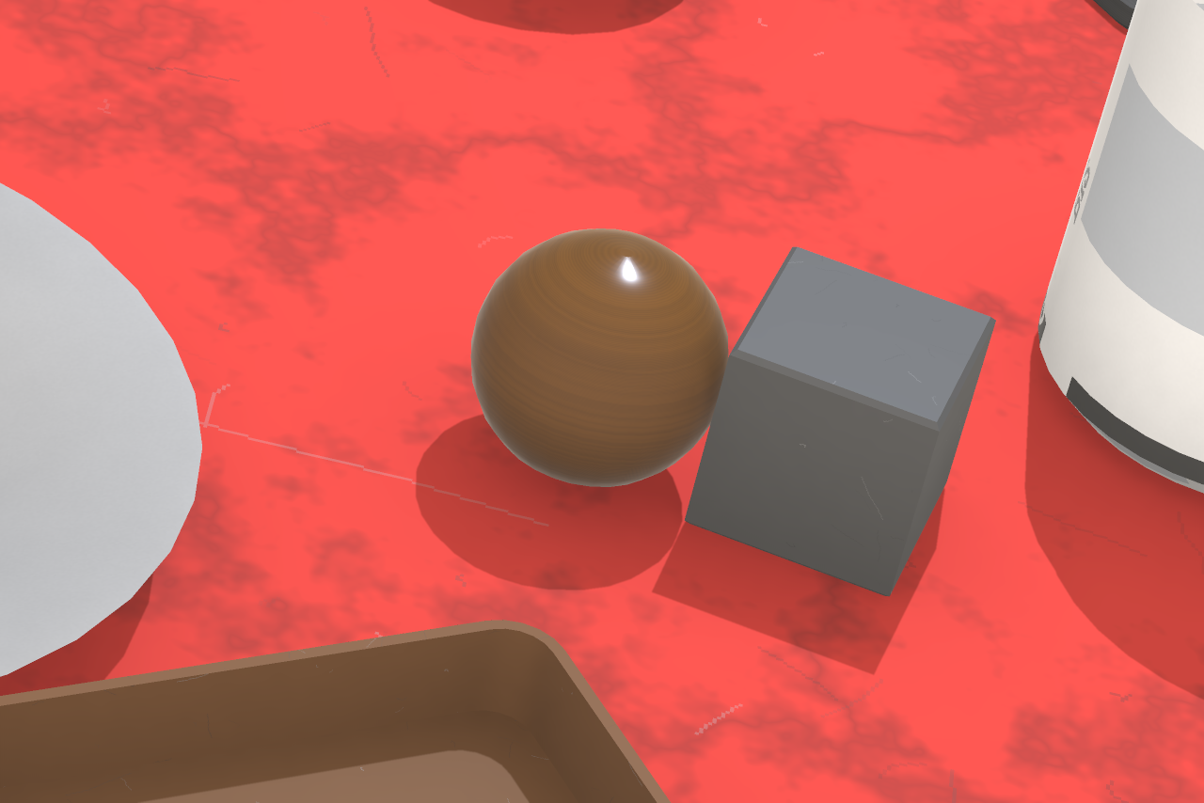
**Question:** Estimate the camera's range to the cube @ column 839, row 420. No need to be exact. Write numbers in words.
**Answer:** One thousand forty-four millimetres.

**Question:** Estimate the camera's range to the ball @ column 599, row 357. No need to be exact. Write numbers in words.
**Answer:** One thousand thirty-nine millimetres.

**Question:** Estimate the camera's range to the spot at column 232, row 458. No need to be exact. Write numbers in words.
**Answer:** One thousand fifty-six millimetres.

